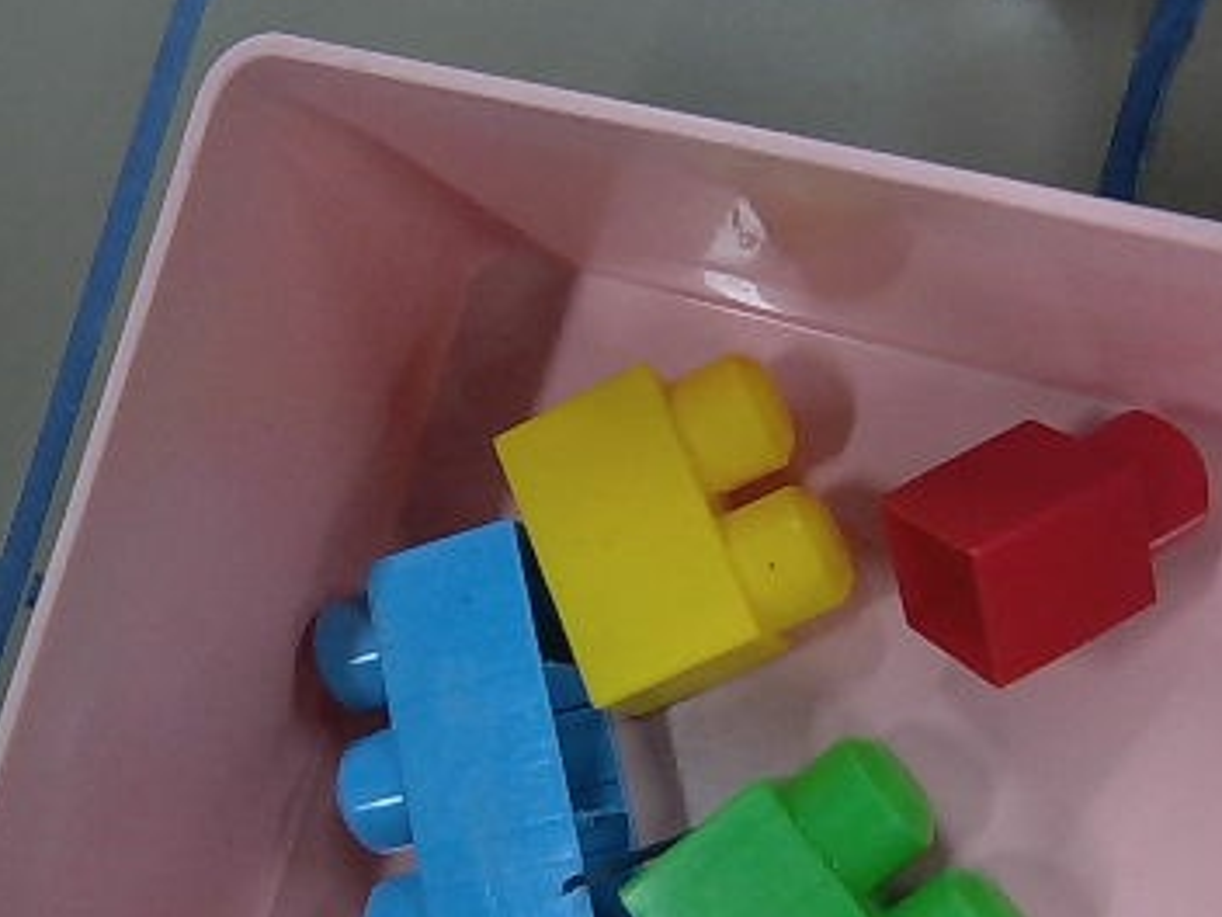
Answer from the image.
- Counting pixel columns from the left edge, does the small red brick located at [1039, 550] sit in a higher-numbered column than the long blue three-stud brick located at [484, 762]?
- Yes
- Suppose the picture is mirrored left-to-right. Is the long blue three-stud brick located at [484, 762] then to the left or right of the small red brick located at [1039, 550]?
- Right
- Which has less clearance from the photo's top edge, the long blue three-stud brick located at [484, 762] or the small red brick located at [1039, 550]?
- The small red brick
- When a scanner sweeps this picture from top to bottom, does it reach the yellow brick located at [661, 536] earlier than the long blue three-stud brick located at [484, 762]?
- Yes
